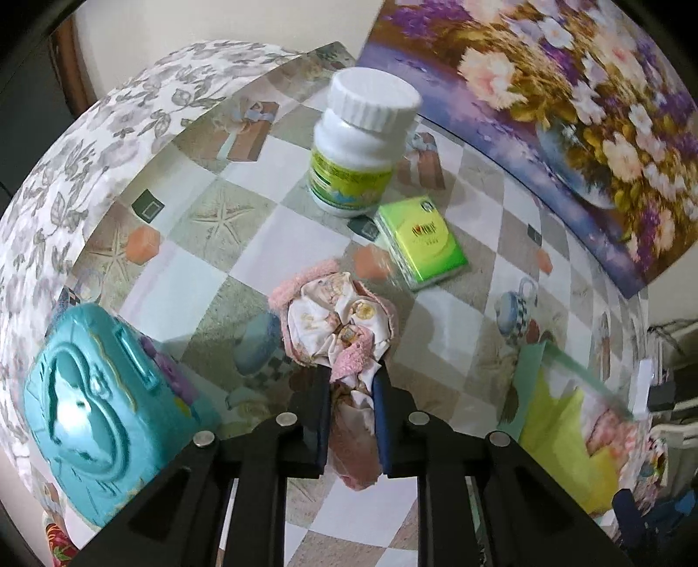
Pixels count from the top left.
<question>What's the distance to the surface at (184, 322) from the camera position? Measure in millimetres. Roughly is fine.</question>
<answer>151 millimeters</answer>
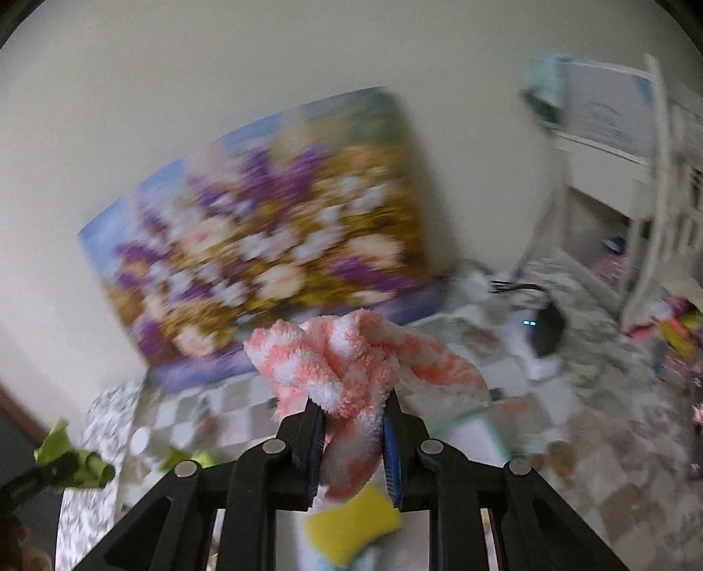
<question>What's the distance to the surface at (527, 106) from the camera position? Measure in millimetres. Roughly is fine.</question>
<answer>420 millimeters</answer>
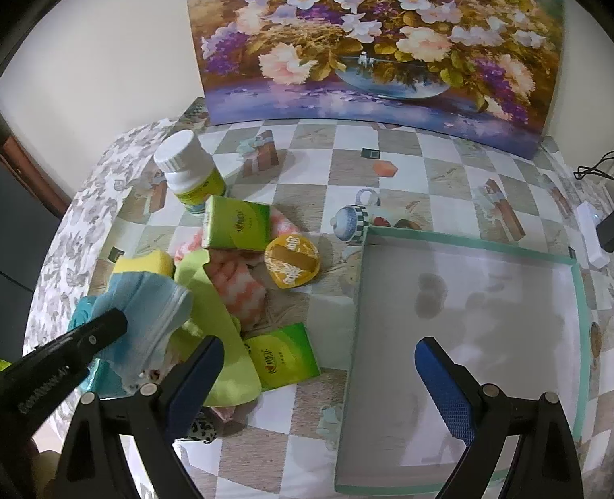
<question>What's the distance to the surface at (443, 192) from the camera position? Measure in millimetres. Roughly is fine.</question>
<answer>265 millimeters</answer>
